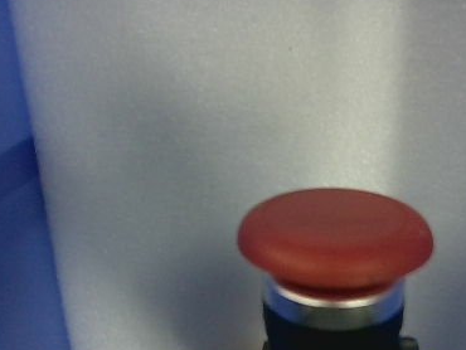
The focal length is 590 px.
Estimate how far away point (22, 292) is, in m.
0.160
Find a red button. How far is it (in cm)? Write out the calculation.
Location: (333, 243)
Opposite edges: (238, 244), (432, 244)
Size in the image = 432 - 238 = 194 px
Real size ~ 4.6 cm
Distance from the camera = focal length * real size / size in the image = 590 * 4.6 / 194 = 14.0 cm
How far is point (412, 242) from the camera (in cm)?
13.5
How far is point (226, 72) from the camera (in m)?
0.157
